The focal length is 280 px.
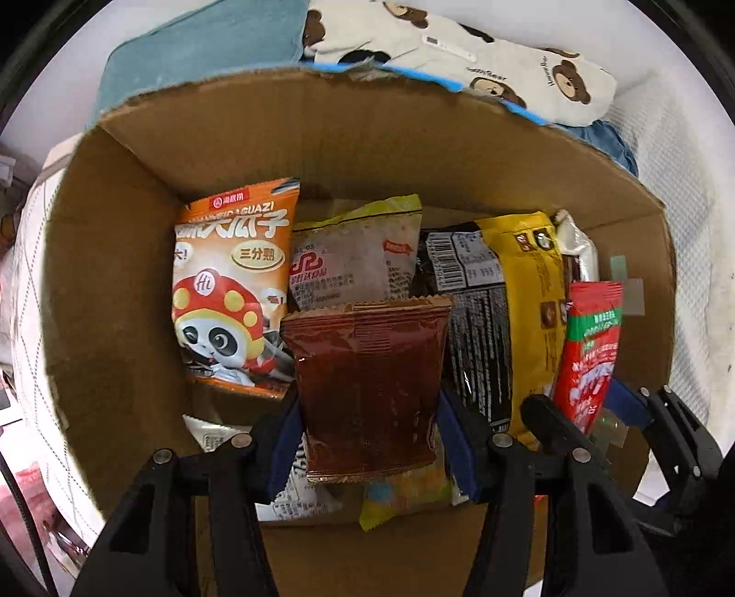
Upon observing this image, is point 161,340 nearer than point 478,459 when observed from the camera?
No

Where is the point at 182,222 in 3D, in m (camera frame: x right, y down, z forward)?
(-0.106, -0.050, 0.128)

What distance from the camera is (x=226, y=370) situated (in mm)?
136

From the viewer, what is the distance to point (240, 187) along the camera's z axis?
12.8cm

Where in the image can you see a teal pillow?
(201, 46)

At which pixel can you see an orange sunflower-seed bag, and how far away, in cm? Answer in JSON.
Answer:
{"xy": [230, 284], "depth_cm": 12.4}

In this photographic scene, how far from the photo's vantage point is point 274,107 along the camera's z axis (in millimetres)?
74

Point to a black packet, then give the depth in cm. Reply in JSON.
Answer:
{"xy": [472, 312], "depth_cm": 15.7}

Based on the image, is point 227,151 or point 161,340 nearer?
point 227,151

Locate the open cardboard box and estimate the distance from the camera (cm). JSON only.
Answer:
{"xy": [138, 257], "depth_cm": 10.0}

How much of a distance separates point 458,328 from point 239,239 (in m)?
0.127

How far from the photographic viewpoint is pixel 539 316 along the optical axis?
0.154 meters

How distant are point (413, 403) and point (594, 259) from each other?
0.569 ft

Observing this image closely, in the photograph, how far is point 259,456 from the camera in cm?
7.0

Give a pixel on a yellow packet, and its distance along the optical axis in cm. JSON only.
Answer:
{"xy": [533, 284], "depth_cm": 15.7}

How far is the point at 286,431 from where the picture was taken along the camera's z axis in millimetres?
85

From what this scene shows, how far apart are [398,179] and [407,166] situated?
0.014 meters

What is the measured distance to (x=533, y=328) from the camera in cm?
15.4

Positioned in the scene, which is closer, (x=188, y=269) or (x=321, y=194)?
(x=188, y=269)

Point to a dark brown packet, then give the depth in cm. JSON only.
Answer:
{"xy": [368, 380], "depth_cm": 10.3}

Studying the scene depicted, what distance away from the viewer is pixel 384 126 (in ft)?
0.297

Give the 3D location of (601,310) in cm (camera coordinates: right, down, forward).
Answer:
(11.8, 0.0, 10.8)

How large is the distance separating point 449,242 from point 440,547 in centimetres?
20.8
